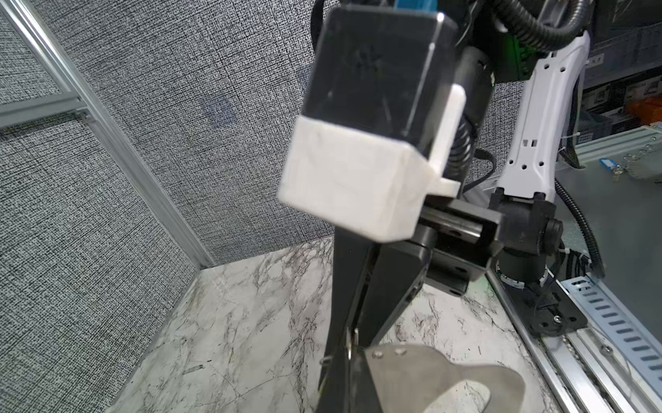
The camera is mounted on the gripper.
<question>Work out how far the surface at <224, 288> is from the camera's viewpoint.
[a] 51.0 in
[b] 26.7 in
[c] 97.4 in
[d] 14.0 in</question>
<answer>[b]</answer>
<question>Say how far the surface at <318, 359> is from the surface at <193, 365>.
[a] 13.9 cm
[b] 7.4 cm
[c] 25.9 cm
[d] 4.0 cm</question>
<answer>[c]</answer>
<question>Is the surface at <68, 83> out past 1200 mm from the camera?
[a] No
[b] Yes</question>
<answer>[a]</answer>
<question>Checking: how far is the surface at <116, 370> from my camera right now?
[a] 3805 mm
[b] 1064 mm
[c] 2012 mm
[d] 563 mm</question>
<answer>[d]</answer>
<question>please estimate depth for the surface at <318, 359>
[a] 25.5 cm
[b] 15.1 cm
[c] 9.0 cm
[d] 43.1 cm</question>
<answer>[d]</answer>
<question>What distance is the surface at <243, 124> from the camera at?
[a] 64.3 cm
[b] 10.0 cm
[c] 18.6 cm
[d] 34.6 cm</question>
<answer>[a]</answer>
